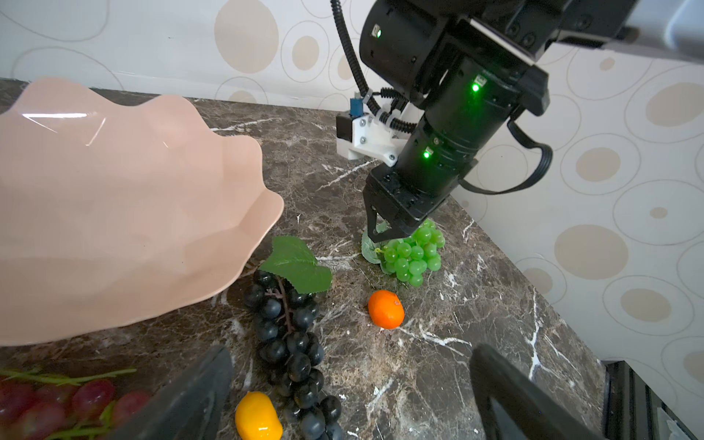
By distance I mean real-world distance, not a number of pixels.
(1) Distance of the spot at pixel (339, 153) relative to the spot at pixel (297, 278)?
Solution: 0.149 meters
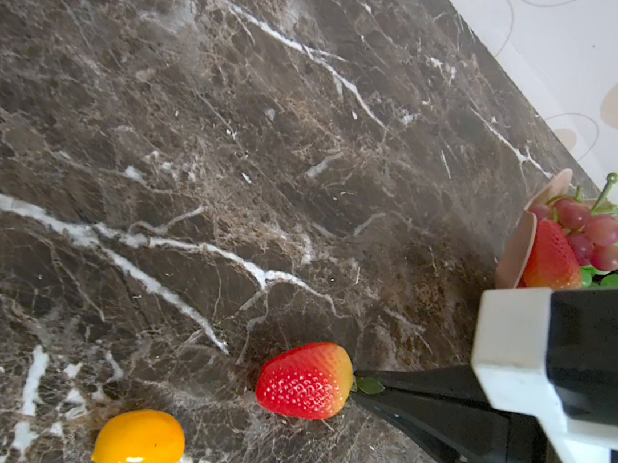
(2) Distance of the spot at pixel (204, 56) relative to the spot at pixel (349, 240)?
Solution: 0.148 meters
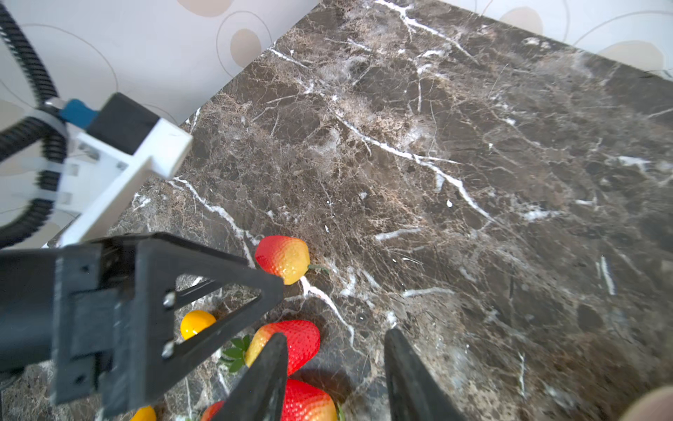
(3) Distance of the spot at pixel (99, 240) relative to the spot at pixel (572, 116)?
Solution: 0.386 meters
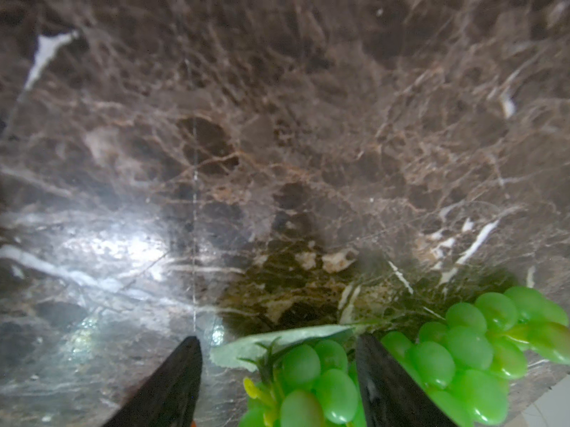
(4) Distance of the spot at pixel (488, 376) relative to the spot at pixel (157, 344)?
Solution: 0.154 meters
